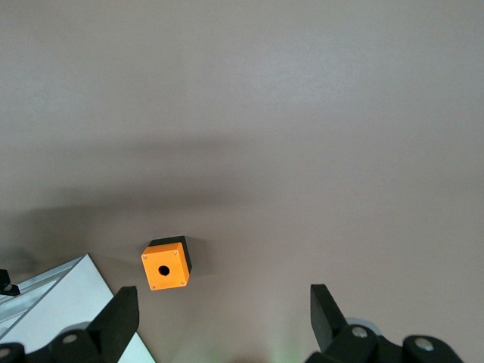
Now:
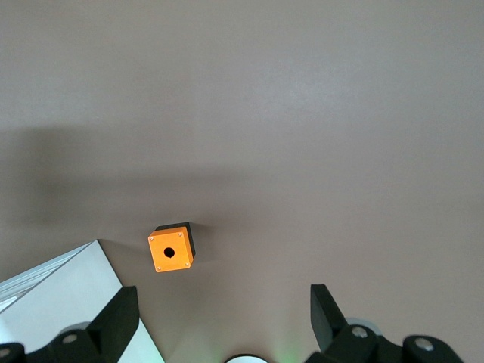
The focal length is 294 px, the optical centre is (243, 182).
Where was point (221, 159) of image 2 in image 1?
[217, 171]
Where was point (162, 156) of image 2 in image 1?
[154, 168]
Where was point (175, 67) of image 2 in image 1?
[166, 71]
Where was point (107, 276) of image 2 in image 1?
[101, 290]
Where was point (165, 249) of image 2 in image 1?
[160, 268]
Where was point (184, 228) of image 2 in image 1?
[180, 245]
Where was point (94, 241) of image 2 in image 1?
[86, 256]
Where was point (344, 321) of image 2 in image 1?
on the gripper
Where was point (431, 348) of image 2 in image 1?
on the gripper
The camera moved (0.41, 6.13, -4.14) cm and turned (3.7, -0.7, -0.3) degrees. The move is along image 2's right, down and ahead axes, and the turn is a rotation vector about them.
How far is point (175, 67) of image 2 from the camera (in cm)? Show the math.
In image 1: (166, 71)
Lens distortion: small
With the camera's turn undone = (166, 71) rotated by (-3.7, 0.7, 0.3) degrees = (172, 92)
Parallax in y = 92 - 67 = 25 px
Pixels from centre = 92 - 182 = -90 px
Depth = (focal length × move down - pixels from centre × move ahead) / parallax = (294 × 6.13 - (-90) × (-4.14)) / 25 = (1802.22 - 372.6) / 25 = 1429.62 / 25 = 57.2 cm
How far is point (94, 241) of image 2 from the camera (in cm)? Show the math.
In image 1: (86, 256)
Lens distortion: small
With the camera's turn undone = (86, 256) rotated by (-3.7, 0.7, 0.3) degrees = (87, 275)
Parallax in y = 275 - 241 = 34 px
Pixels from centre = 275 - 182 = 93 px
Depth = (focal length × move down - pixels from centre × move ahead) / parallax = (294 × 6.13 - 93 × (-4.14)) / 34 = (1802.22 - (-385.02)) / 34 = 2187.24 / 34 = 64.3 cm
